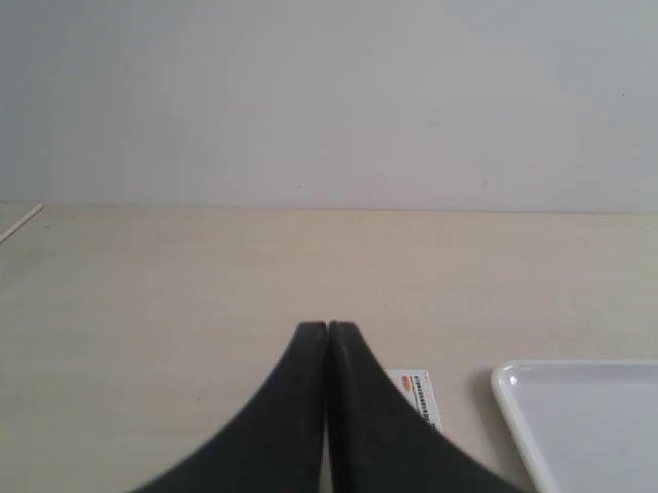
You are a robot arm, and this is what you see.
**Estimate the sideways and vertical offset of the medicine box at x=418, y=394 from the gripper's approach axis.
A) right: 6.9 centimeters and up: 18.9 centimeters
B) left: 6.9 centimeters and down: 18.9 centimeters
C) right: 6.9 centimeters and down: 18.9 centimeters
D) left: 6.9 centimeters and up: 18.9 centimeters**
C

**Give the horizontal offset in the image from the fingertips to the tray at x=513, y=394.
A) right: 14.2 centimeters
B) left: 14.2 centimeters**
A

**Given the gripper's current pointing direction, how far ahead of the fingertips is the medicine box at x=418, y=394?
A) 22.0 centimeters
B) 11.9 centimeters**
A

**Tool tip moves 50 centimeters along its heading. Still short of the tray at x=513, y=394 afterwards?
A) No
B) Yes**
A

